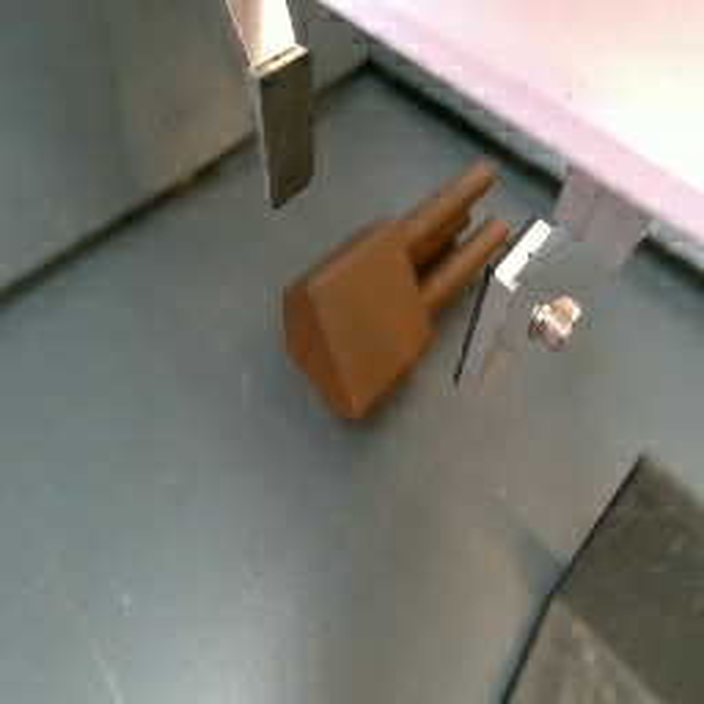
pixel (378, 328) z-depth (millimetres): 149
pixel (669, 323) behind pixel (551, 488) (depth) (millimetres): 41
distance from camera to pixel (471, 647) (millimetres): 128
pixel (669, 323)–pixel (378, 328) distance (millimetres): 145
